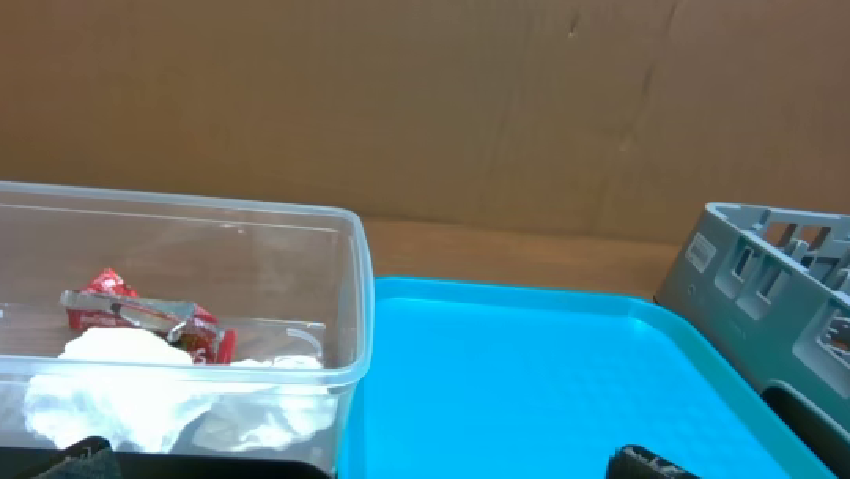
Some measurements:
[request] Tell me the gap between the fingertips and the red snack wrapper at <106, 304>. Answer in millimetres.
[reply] ~304 mm
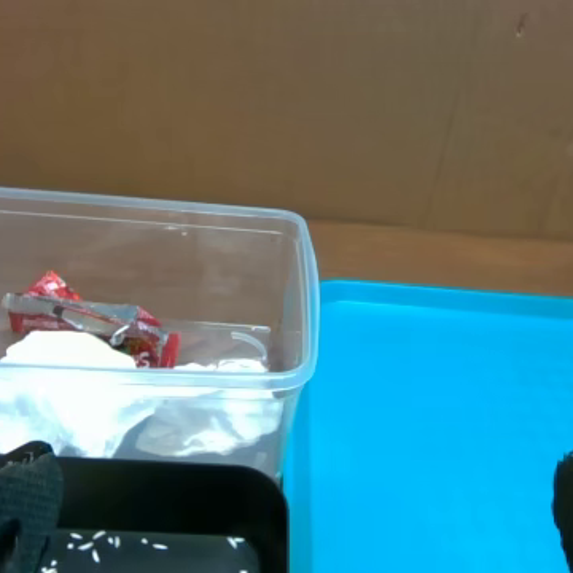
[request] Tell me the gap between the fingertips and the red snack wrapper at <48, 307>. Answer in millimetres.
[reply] ~305 mm
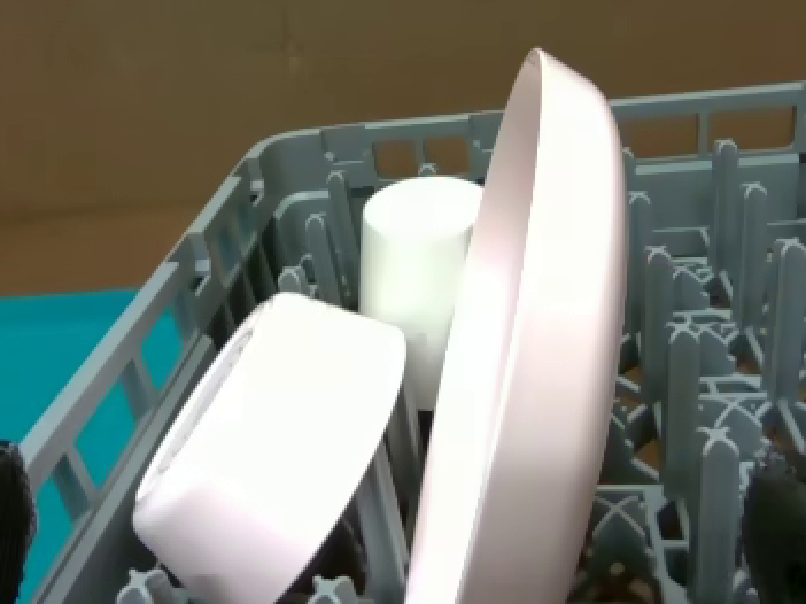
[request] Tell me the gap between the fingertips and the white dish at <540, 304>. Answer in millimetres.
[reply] ~45 mm
